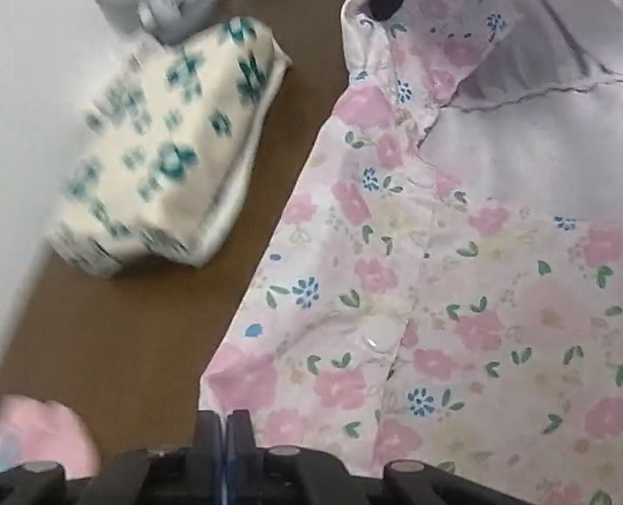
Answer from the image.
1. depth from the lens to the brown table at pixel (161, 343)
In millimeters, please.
305 millimeters
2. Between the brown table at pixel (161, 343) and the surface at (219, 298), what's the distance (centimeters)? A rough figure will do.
4 centimeters
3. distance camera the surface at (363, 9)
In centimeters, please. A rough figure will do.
25 centimeters
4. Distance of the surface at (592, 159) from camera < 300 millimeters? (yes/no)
yes
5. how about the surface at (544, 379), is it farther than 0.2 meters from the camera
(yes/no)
no
